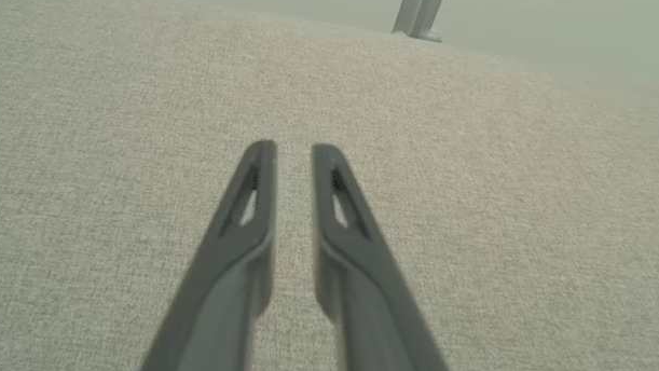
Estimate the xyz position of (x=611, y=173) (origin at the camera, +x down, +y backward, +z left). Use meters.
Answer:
(-0.009, -0.352, -0.180)

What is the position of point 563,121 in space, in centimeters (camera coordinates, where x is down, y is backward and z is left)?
(-4.8, -39.4, -17.0)

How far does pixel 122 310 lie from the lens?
19.9cm

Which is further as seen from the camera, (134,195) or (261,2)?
(261,2)

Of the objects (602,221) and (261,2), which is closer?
(602,221)

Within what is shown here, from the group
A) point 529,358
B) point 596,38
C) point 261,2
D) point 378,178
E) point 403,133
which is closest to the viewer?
point 529,358

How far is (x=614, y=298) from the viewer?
268 millimetres

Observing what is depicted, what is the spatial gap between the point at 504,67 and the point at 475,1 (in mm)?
370

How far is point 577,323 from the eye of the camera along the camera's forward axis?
0.250 metres

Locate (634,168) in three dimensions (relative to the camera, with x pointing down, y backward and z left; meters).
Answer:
(-0.012, -0.362, -0.200)

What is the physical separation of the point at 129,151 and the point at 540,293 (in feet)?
0.686

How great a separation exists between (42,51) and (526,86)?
0.364 m

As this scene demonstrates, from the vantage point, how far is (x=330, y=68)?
0.376 m

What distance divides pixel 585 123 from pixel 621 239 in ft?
0.420

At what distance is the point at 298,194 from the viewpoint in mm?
264

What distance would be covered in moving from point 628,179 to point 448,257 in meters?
0.166

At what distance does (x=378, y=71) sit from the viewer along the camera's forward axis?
38.9 centimetres

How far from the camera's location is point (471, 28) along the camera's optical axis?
81.5 centimetres

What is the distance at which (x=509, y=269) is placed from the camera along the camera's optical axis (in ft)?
0.867

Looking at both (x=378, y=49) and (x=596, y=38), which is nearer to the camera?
(x=378, y=49)

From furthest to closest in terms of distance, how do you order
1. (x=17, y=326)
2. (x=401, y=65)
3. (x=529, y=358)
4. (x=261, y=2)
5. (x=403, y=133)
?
(x=261, y=2)
(x=401, y=65)
(x=403, y=133)
(x=529, y=358)
(x=17, y=326)

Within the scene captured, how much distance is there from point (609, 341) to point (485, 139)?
0.140 m

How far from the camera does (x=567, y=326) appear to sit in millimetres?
248
